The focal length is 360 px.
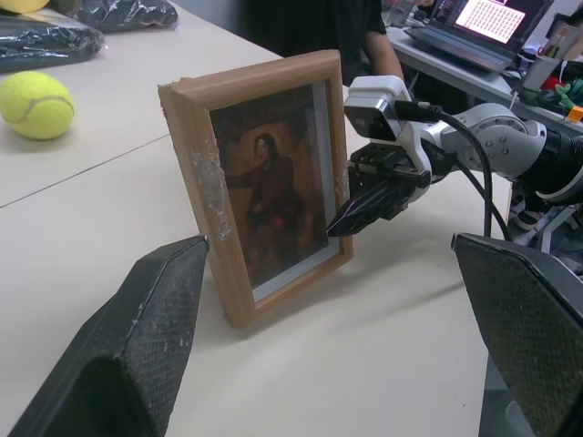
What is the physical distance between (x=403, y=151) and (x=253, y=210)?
13.5 cm

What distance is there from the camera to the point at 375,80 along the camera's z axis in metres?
0.278

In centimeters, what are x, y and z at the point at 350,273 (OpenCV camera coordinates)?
(5.3, 4.9, 32.8)

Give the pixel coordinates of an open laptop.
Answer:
(487, 22)

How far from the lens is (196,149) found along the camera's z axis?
0.626 ft

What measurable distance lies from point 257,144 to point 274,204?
45 mm

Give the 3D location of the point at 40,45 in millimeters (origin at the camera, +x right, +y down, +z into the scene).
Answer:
(-332, -231, 469)

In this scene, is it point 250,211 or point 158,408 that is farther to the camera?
point 250,211

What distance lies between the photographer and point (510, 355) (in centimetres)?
7.6

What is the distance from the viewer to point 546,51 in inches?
37.66

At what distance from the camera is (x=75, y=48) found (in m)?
0.500

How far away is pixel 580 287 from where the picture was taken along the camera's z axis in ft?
0.213

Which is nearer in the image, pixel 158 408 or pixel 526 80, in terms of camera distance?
pixel 158 408

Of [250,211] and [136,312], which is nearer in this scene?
[136,312]

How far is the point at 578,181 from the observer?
32.9 cm

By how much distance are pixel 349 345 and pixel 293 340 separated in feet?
0.145

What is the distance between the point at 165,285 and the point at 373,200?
22.3 centimetres

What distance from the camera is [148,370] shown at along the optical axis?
0.062 meters
